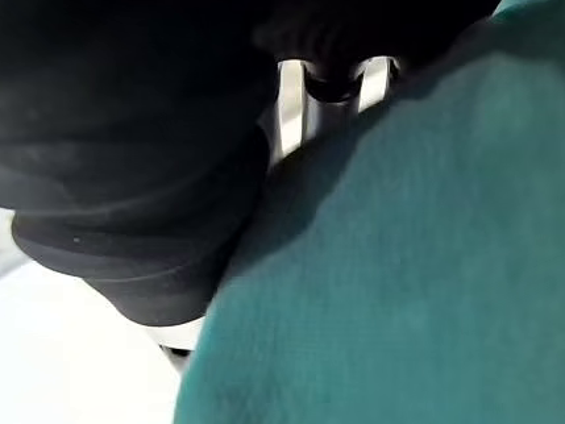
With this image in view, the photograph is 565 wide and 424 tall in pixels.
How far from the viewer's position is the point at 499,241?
5.8 centimetres

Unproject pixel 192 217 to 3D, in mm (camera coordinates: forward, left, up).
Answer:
(66, 15, -1)

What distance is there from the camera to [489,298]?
55mm

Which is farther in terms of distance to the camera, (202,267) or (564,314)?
(202,267)

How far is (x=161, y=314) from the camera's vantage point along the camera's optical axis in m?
0.079

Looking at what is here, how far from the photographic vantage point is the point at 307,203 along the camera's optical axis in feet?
0.227

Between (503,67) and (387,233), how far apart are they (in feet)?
0.119

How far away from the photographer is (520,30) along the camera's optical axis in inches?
2.79

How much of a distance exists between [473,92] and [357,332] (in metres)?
0.046

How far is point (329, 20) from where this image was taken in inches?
2.75

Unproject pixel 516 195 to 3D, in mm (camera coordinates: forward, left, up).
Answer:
(60, -36, 3)

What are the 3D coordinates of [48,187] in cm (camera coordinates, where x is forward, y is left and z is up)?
(5.8, 3.2, 0.3)

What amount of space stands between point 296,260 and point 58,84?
4.0 centimetres

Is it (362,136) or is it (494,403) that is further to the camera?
(362,136)

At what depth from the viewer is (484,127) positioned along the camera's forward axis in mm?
65

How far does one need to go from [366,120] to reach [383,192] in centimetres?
1.7

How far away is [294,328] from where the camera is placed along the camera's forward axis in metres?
0.062

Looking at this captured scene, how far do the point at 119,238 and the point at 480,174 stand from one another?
5.9 cm

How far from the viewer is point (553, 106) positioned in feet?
0.207
